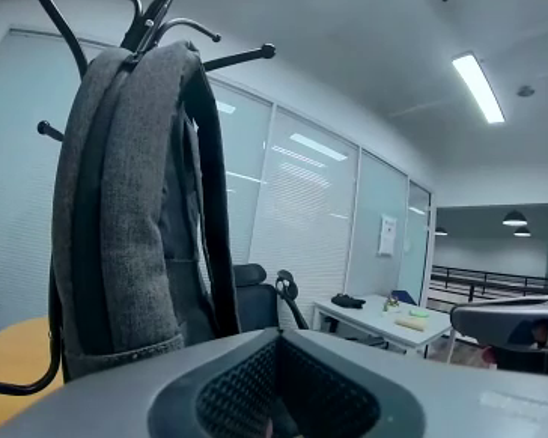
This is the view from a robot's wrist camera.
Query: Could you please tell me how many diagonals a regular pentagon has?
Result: A regular pentagon has five diagonals.
Query: Please estimate how far the surface at (399,91) lies from the black coat rack at (146,26). Report lengths in m. Just the number.
Result: 3.12
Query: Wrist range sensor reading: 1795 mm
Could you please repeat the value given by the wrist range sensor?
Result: 1795 mm
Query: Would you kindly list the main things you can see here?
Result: Backpack, coat rack, desk, office chair, glass partition, ceiling lights
Query: depth from camera for the black coat rack at (146,26)
Report lengths in m. Just the number.
Result: 0.24
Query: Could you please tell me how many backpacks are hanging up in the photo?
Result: One backpack
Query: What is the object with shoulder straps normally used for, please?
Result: Carrying belongings on your back
